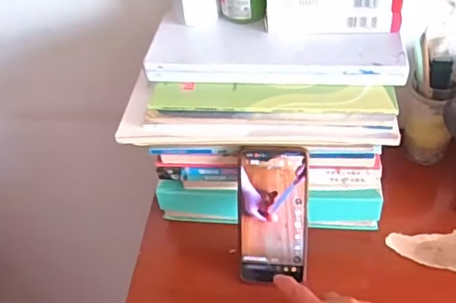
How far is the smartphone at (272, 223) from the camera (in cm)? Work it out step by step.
Opposite edges: (271, 147), (271, 282)
Real size parallel to the image plane: about 15.1 cm
Apparent size = 282 - 147 = 135 px
Focal length: about 520 px
Distance from the camera = focal length * real size / apparent size = 520 * 15.1 / 135 = 58.2 cm
